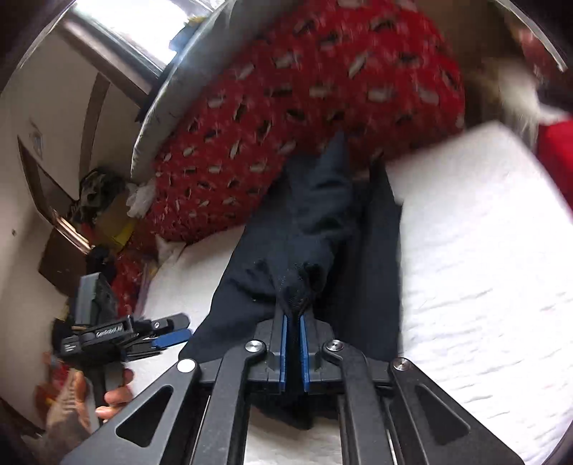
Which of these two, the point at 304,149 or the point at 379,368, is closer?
the point at 379,368

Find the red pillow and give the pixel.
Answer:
(308, 97)

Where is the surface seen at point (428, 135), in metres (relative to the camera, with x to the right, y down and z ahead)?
(0.226, -0.179, 0.272)

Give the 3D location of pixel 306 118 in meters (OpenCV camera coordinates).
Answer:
(0.028, -0.209, 0.319)

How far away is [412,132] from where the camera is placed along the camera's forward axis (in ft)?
0.92

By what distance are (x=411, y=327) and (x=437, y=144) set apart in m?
0.28

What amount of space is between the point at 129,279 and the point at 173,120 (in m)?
0.80

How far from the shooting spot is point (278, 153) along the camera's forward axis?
0.38 metres

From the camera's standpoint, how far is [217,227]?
60.8cm

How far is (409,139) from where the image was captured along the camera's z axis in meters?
0.29

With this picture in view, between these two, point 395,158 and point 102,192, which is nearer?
point 395,158

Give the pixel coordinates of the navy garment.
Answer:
(315, 229)

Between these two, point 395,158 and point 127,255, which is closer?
point 395,158

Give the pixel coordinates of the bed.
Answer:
[484,272]

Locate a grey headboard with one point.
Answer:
(172, 93)

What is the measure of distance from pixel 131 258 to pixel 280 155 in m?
0.93

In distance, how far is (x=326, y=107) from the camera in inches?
11.64

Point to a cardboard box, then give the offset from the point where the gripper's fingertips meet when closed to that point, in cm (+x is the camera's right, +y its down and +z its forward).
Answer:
(111,218), offset (-87.9, -16.9, 69.1)

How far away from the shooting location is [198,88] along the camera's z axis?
0.30m

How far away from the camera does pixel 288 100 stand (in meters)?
0.30

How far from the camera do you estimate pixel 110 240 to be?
32.78 inches

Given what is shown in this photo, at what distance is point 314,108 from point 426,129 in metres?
0.19
